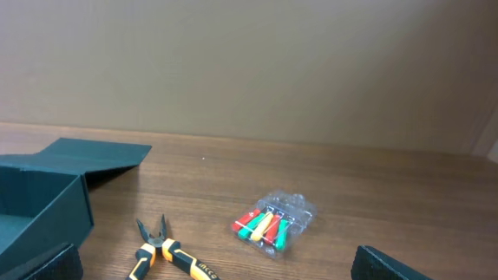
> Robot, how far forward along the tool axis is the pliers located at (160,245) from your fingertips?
0.176m
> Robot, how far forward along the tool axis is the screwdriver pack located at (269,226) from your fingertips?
0.214m
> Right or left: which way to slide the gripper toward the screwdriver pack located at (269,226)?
Right
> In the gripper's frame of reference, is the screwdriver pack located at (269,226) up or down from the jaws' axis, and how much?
0.158m down
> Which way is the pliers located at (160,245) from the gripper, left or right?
Left
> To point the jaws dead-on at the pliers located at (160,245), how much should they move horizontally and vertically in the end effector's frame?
0.067m left / 0.155m down
